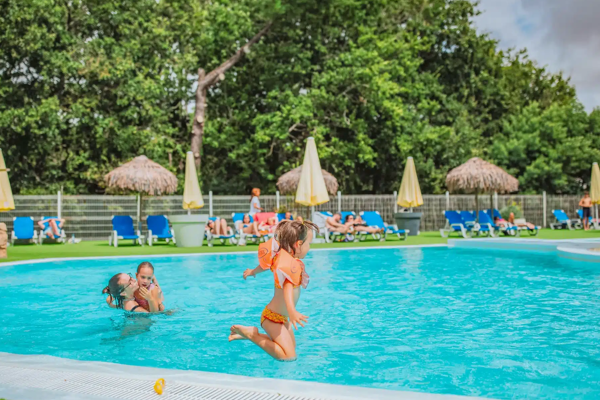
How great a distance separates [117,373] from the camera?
3694mm

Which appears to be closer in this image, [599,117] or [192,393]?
[192,393]

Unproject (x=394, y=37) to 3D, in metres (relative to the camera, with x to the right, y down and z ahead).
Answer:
(4.48, -7.70, 28.10)

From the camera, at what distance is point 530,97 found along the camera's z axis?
4121 cm

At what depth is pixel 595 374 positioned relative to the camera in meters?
4.62

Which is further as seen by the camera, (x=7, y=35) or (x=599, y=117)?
(x=599, y=117)

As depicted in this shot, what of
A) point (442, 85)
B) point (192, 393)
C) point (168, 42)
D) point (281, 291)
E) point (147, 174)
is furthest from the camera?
point (442, 85)

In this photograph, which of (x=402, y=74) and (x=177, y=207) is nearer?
(x=177, y=207)

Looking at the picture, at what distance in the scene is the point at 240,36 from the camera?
26.6m

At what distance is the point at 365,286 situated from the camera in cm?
953

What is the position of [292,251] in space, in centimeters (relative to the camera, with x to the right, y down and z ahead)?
(-6, 38, 438)

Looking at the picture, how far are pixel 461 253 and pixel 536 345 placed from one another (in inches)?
372

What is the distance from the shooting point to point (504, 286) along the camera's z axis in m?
9.30

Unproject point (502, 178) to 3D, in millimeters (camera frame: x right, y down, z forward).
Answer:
(7056, -747, 20736)

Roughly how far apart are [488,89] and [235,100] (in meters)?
15.4

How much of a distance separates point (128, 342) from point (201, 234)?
10.9 m

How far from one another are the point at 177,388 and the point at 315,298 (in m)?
5.03

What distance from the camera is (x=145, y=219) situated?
21126mm

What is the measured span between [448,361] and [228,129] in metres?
21.9

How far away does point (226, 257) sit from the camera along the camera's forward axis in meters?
13.9

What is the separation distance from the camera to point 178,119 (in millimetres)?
27922

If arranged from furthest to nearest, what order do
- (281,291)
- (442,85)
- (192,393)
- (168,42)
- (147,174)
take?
(442,85)
(168,42)
(147,174)
(281,291)
(192,393)

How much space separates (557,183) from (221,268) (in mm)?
21812
